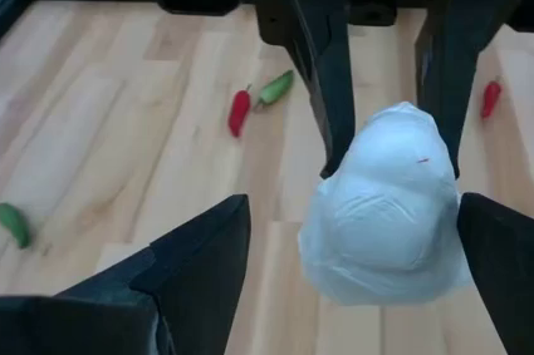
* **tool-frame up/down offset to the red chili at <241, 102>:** down by 40 mm
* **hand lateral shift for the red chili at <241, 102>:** left by 84 mm
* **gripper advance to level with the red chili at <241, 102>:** 288 mm
